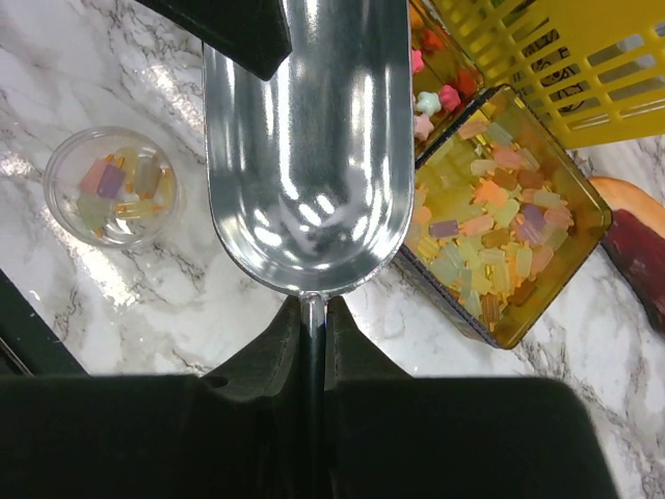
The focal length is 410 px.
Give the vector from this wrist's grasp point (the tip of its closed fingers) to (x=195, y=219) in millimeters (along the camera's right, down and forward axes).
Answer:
(-110, -46, 191)

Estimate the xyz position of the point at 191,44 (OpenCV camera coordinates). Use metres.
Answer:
(-0.121, -0.175, 0.342)

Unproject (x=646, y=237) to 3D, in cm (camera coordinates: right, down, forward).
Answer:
(32.2, -1.5, 41.6)

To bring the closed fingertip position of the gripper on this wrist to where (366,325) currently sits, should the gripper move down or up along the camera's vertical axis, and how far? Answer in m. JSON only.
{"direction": "down", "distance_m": 0.048}

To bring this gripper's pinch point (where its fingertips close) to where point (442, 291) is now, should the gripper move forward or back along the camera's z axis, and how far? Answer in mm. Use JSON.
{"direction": "forward", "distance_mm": 188}

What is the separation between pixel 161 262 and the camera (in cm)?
33.4

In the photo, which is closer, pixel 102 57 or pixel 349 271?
pixel 349 271

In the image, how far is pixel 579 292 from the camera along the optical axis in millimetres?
428

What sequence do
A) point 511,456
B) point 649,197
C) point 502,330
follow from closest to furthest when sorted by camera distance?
point 511,456
point 502,330
point 649,197

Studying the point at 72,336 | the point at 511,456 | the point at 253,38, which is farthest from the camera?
the point at 72,336

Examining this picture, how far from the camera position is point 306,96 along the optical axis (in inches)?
4.57

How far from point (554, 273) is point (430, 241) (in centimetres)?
12.5

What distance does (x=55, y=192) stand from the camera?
317 millimetres

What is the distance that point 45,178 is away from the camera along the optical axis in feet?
1.03

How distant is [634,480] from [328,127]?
1.775ft

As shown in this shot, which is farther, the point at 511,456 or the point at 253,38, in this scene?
the point at 253,38

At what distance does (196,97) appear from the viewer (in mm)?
342

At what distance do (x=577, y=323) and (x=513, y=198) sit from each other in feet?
0.51

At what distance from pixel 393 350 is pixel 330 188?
28.9cm

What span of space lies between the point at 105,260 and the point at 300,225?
271 mm

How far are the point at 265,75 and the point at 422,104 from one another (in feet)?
0.95

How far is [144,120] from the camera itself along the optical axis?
0.33 metres

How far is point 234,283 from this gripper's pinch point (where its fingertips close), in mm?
213

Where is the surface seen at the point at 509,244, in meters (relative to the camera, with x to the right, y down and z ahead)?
(0.170, -0.007, 0.397)

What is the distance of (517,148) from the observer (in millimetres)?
397

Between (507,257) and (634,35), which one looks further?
(507,257)

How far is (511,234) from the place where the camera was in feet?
1.30
